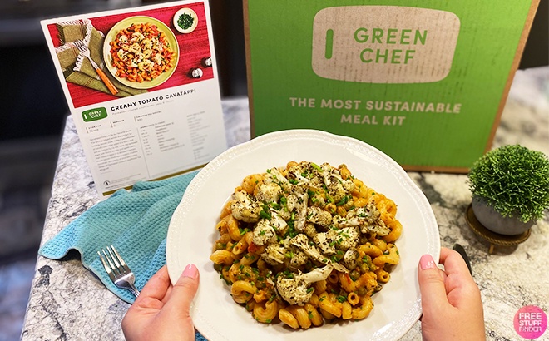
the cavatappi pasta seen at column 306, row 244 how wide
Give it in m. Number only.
0.178
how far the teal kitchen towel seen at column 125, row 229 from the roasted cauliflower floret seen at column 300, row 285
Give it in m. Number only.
0.268
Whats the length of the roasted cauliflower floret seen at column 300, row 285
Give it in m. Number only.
0.060
